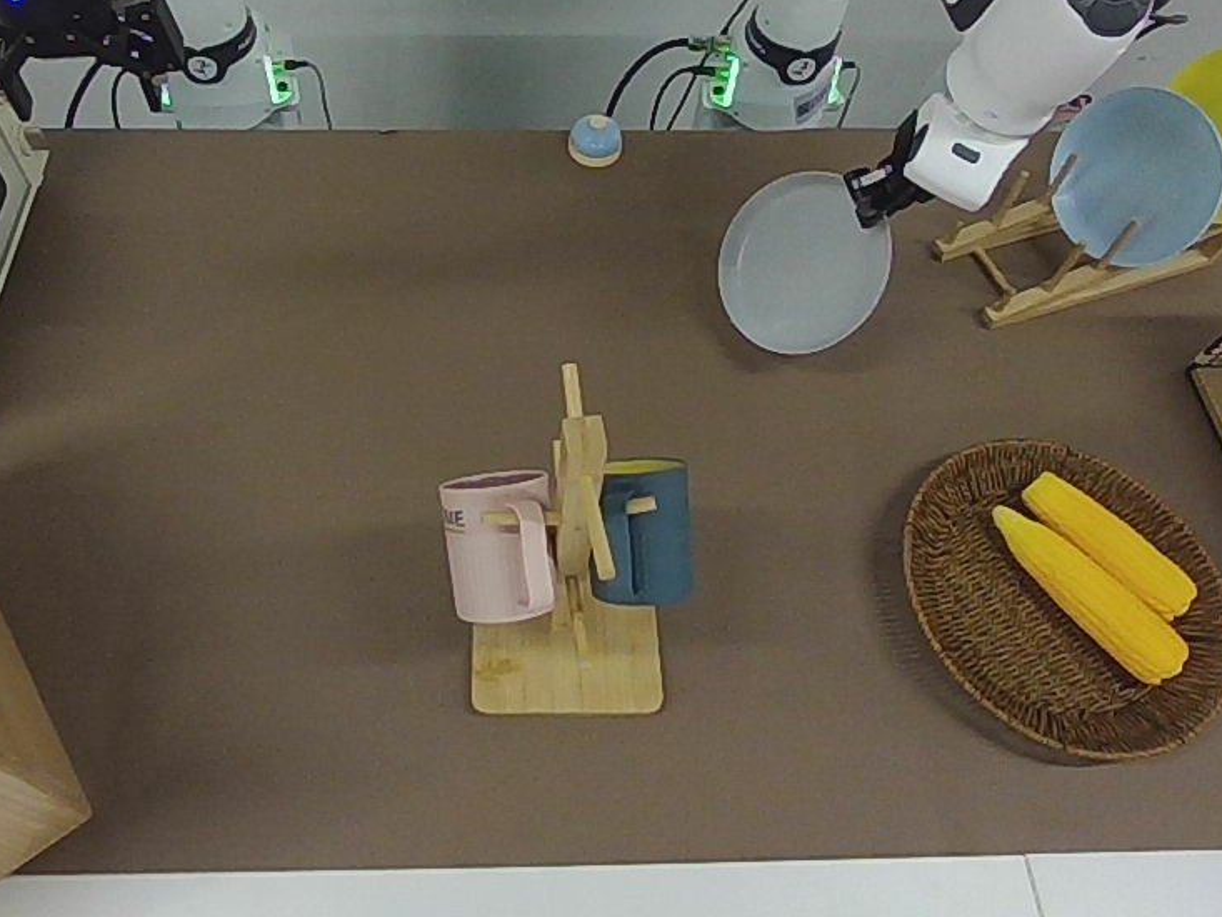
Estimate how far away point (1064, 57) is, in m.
0.69
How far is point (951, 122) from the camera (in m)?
0.79
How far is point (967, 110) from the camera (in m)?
0.78
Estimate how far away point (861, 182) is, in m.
0.91
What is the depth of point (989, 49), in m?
0.73
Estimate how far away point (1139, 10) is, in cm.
67.5
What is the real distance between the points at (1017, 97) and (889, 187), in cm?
17.7
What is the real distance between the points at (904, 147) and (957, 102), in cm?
9.0
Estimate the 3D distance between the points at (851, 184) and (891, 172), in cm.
3.6
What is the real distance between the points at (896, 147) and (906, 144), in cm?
1.5
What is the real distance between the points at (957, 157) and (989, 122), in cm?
3.4
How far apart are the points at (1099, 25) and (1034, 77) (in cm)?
5.4
